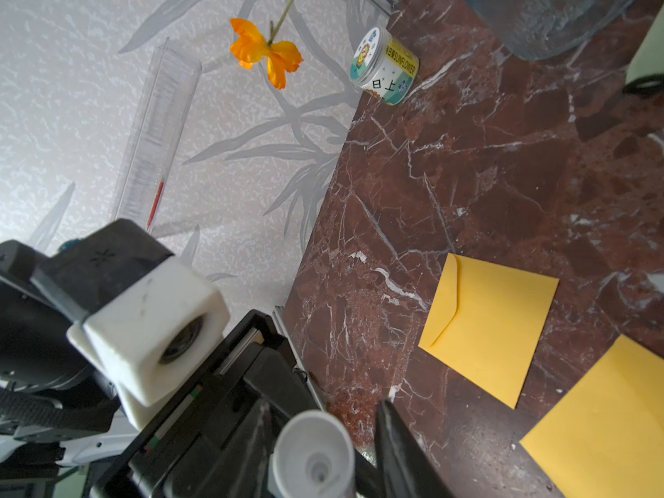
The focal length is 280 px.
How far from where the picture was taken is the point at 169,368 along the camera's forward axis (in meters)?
0.083

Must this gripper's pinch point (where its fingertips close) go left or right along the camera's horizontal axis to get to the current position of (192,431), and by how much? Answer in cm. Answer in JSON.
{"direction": "left", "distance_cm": 5.7}

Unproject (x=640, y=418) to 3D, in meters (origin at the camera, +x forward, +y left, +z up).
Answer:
(0.188, -0.197, -0.101)

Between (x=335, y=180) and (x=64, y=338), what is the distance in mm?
555

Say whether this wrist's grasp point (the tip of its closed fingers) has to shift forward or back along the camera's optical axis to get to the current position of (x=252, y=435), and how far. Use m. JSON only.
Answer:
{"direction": "back", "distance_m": 0.020}

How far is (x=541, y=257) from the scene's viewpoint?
0.846ft

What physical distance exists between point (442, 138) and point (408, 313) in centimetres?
22.7

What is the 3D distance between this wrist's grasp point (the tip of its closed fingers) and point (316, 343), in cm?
45.9

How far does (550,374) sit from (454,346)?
84mm

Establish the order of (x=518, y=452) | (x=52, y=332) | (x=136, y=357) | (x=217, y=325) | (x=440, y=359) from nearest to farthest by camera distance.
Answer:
1. (x=136, y=357)
2. (x=217, y=325)
3. (x=52, y=332)
4. (x=518, y=452)
5. (x=440, y=359)

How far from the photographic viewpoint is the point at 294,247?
2.401ft

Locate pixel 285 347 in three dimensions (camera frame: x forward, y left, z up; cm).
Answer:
(17.1, 2.9, -5.7)

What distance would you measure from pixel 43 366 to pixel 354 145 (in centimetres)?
57.0

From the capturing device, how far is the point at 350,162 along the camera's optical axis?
23.49 inches

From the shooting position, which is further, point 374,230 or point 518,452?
point 374,230

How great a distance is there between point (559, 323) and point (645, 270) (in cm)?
6.2

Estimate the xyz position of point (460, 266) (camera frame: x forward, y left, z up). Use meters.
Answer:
(0.320, -0.143, -0.018)

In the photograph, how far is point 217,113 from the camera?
57.6cm

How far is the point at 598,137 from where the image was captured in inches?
9.65

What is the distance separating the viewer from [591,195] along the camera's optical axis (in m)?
0.239

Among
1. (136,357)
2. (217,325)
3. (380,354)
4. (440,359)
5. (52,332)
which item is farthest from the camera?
(380,354)

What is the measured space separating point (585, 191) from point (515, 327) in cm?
12.0

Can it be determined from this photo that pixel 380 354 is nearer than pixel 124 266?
No

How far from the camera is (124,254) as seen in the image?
3.32 inches

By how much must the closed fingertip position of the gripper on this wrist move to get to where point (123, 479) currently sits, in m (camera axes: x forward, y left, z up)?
(0.015, 0.082, -0.037)

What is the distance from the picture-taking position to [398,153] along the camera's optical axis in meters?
0.467
